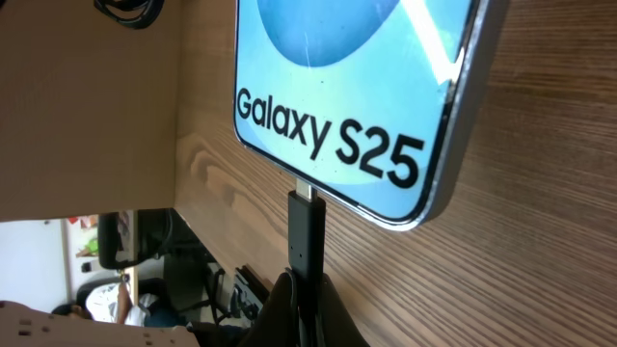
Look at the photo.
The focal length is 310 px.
Question: Not the pixel distance, the real one: how far is point <203, 276> from point <301, 120>, in mm?
Answer: 2972 mm.

Question: Kindly provide the distance between point <194, 128> and point <228, 195>. I need it in mm.
Answer: 212 mm.

Question: Does the camera see point <194, 128> at a greater distance than point <301, 120>?
Answer: Yes.

Question: Find the distance between point <506, 247> and the camera. I need it in mm.
Answer: 234 mm.

Question: Quick one: depth of point <501, 280>, in mm?
Answer: 238 mm.

Question: I'd like the distance from the camera to point <203, 276>. I need it in mm.
Answer: 2750 mm.

Question: Estimate depth: point <389, 246>. I need it in mm.
Answer: 317 mm.

